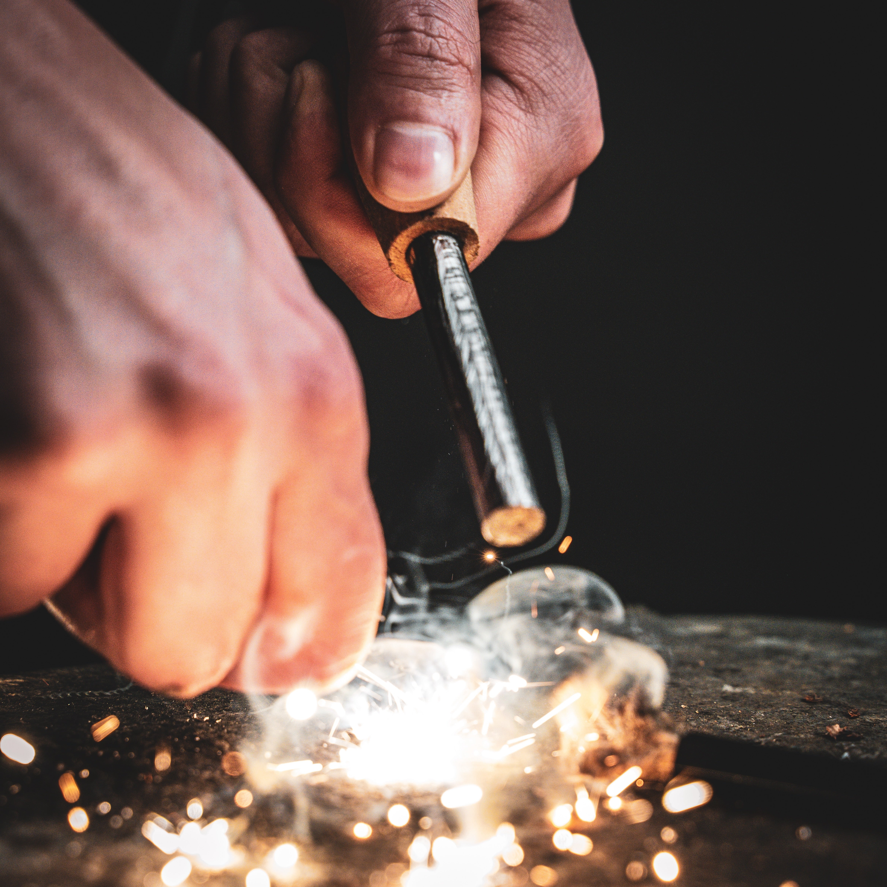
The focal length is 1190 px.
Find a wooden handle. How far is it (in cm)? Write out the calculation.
Position in the image: (422, 223)
Opposite edges: (372, 229), (476, 220)
Size in the image = √((476 − 372)² + (229 − 220)²) = 104 px
Physical size ≈ 1.9 cm
Depth = focal length × physical size / size in the image = 1190 × 1.9 / 104 = 21.7 cm
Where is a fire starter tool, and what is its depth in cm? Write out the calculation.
Position in the image: (464, 356)
Opposite edges: (357, 177), (520, 544)
Size in the image = √((520 − 357)² + (544 − 177)²) = 402 px
Physical size ≈ 6.4 cm
Depth = focal length × physical size / size in the image = 1190 × 6.4 / 402 = 18.9 cm
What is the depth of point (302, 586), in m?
0.181
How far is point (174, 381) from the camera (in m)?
0.160
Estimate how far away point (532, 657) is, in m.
0.243
